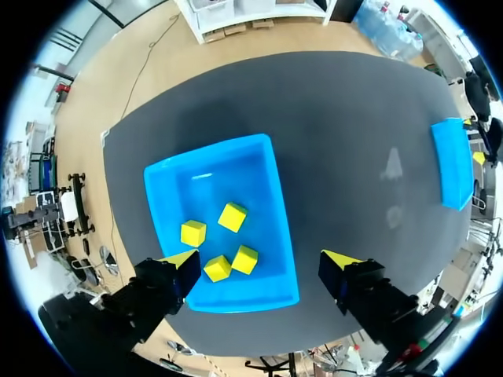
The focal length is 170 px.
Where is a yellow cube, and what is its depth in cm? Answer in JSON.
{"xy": [247, 257], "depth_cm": 22.8}
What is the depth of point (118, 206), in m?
0.256
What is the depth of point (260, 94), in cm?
23.0
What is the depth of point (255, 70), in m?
0.226
